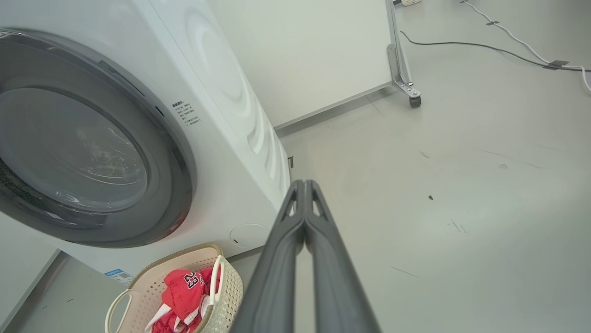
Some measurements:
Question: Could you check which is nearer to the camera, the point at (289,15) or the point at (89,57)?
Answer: The point at (89,57)

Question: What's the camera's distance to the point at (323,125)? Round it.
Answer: Approx. 45 inches

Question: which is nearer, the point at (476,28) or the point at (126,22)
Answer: The point at (126,22)

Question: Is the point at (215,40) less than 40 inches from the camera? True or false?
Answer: True

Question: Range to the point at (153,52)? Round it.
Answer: Approx. 13 inches

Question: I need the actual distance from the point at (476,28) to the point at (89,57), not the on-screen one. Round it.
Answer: Approx. 72 inches

